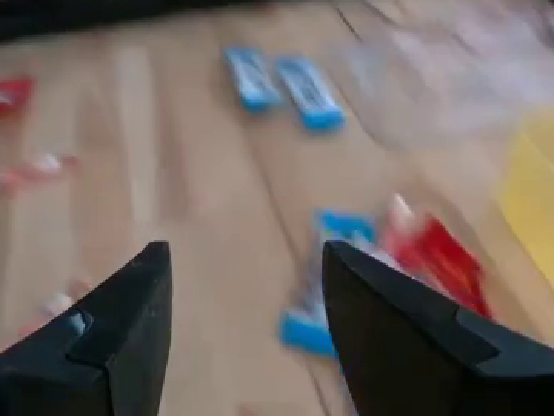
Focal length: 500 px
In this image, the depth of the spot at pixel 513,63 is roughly 47.4 cm.
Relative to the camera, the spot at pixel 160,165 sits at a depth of 37.8 cm.
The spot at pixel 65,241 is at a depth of 32.8 cm.
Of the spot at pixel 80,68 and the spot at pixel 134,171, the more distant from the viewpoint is the spot at pixel 80,68.
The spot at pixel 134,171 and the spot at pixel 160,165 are 2.1 cm apart.
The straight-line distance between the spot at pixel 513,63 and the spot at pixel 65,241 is 41.3 cm.
